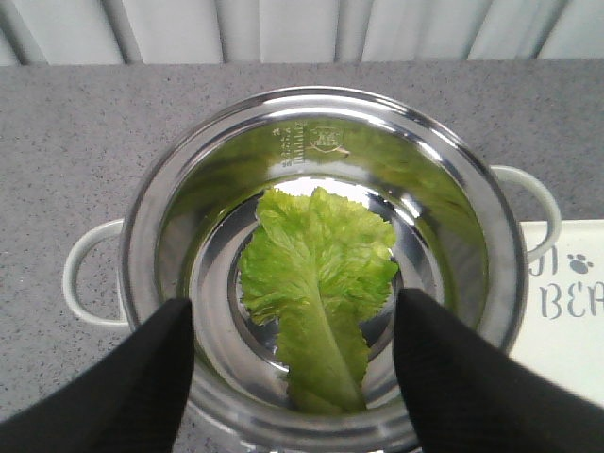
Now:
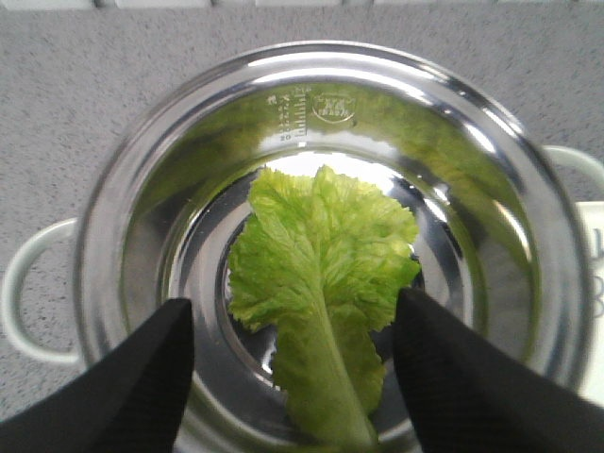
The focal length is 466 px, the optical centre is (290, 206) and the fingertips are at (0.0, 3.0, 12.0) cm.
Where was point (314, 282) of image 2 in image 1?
[310, 278]
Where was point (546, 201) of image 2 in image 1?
[492, 206]
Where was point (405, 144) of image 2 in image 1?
[384, 169]
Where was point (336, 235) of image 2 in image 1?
[329, 242]
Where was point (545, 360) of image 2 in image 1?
[490, 322]
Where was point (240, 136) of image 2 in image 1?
[249, 163]
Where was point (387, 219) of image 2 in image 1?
[371, 230]
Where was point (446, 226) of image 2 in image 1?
[420, 236]
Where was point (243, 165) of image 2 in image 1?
[252, 187]
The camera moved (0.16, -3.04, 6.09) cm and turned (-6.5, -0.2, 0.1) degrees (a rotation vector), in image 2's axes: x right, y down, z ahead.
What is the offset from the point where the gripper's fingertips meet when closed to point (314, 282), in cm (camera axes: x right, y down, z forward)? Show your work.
Match in image 1: (310, 278)
Lens distortion: small
With the camera's turn undone = (310, 278) rotated by (6.5, 0.2, -0.1) degrees = (311, 225)
Parallax in y = 225 - 282 = -57 px
Pixels from centre = 225 - 206 = 19 px
Depth = (focal length * move down - pixels from centre * move ahead) / parallax = (466 * (-3.04) - 19 * 6.09) / (-57) = (-1416.64 - 115.71) / (-57) = -1532.35 / (-57) = 26.9 cm
Right of the camera = (x - centre x) * depth / focal length = (314 - 290) * 26.9 / 466 = 1.4 cm
Down from the camera = (y - centre y) * depth / focal length = (282 - 206) * 26.9 / 466 = 4.4 cm
From the fingertips = (right, down, depth) - fingertips = (1.4, 4.4, 26.9) - (0.0, 3.0, 12.0) = (1.4, 1.4, 14.9) cm
Between the fingers? no
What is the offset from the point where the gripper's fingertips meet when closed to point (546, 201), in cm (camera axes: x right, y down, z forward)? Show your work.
Match in image 1: (492, 206)
Lens distortion: small
With the camera's turn undone = (492, 206) rotated by (6.5, 0.2, -0.1) degrees = (495, 153)
Parallax in x = 495 - 546 = -51 px
Pixels from centre = 495 - 290 = 205 px
Depth = (focal length * move right - pixels from centre * move ahead) / parallax = (466 * 0.16 - 205 * 6.09) / (-51) = (74.56 - 1248.45) / (-51) = -1173.89 / (-51) = 23.0 cm
Right of the camera = (x - centre x) * depth / focal length = (546 - 290) * 23.0 / 466 = 12.6 cm
Down from the camera = (y - centre y) * depth / focal length = (201 - 206) * 23.0 / 466 = -0.2 cm
From the fingertips = (right, down, depth) - fingertips = (12.6, -0.2, 23.0) - (0.0, 3.0, 12.0) = (12.6, -3.2, 11.0) cm
Between the fingers? no
